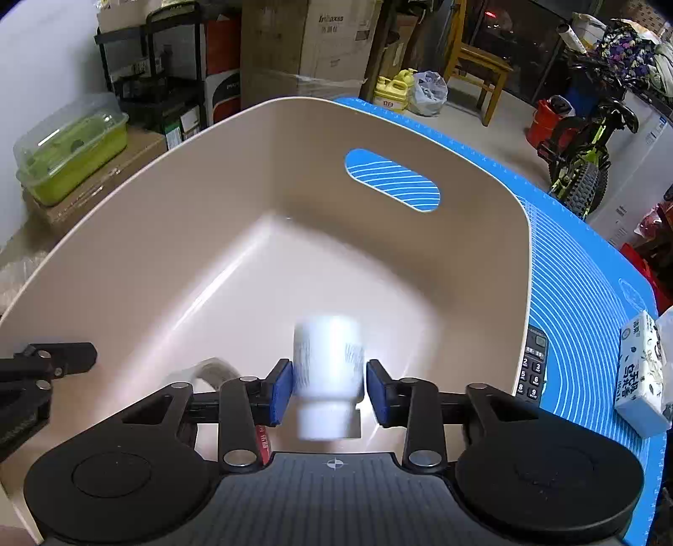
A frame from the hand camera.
* **the beige tub at (176,201) camera distance:** 6.9 inches
* **measured depth of the blurred white bottle:** 5.0 inches
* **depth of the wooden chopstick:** Can't see any wooden chopstick
* **less depth (the calculator vs the surface at (534,82)):** The calculator
* **distance from camera to the blue mat at (589,269):** 13.4 inches
